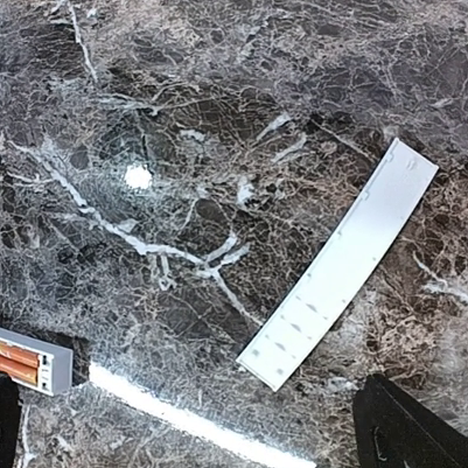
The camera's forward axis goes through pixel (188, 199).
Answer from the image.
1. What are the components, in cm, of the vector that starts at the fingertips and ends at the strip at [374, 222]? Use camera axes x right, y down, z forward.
9.7, -4.0, 10.0
